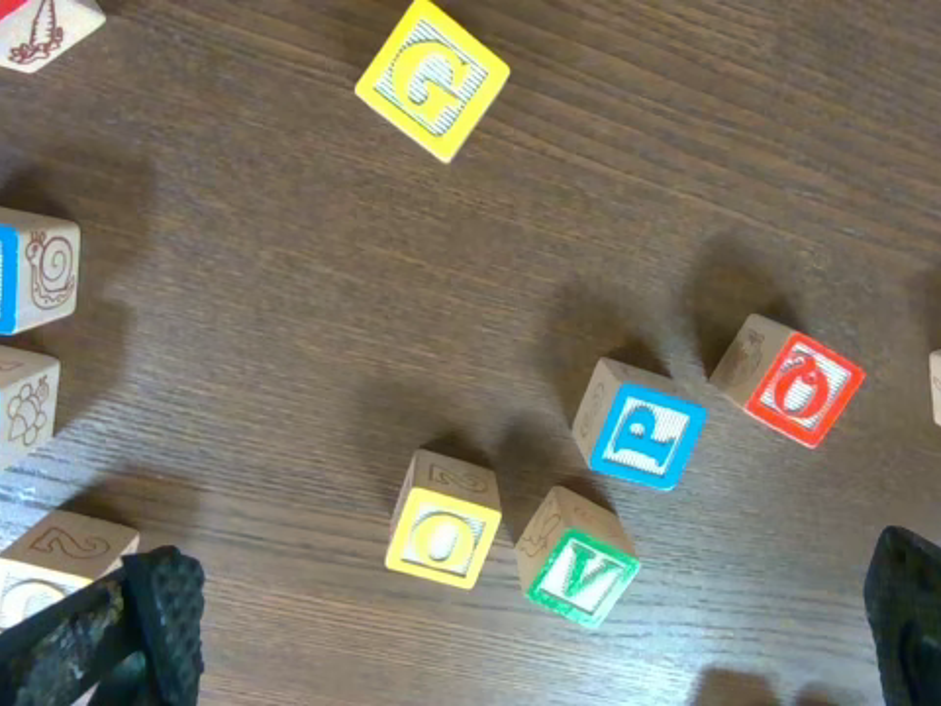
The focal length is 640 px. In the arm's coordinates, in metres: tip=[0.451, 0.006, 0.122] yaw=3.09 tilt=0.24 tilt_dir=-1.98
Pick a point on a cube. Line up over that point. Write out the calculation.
Cube: at (432, 79)
Going straight down, the gripper lands at: (479, 366)
Offset right in the image ≈ -0.014 m
Offset up in the image ≈ 0.087 m
Image right, in the arm's axes = (cos(yaw), sin(yaw)) = (cos(3.09), sin(3.09)) = (-0.999, 0.052)
Image up, in the arm's axes = (-sin(yaw), cos(yaw)) = (-0.052, -0.999)
Move = offset right × image right + offset up × image up = -0.014 × (-0.999, 0.052) + 0.087 × (-0.052, -0.999) = (0.009, -0.088) m
Goal = tip + move = (0.451, 0.006) + (0.009, -0.088) = (0.460, -0.082) m
Length of the move = √(0.009² + (-0.088)²) = 0.088 m
Lined up before moving (within 0.02 m)? 0.088 ≥ 0.02, so no
